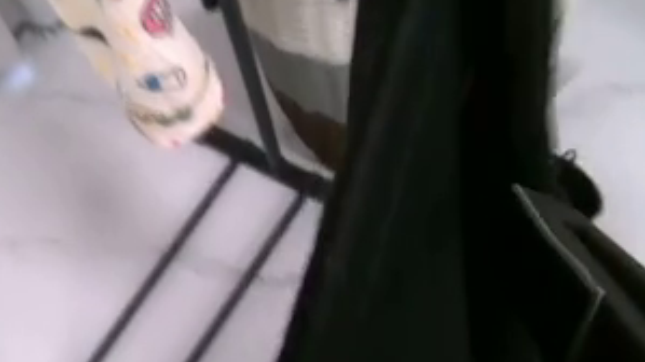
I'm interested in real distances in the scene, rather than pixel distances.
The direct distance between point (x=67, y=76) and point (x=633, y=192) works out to 105.6 cm.
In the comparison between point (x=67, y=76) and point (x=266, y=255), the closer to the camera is point (x=266, y=255).
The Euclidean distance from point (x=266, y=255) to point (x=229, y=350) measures 17.5 cm.
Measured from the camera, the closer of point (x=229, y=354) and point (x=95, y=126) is point (x=229, y=354).
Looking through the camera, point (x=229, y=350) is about 113.4 cm away.
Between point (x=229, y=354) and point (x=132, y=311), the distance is 18.8 cm.
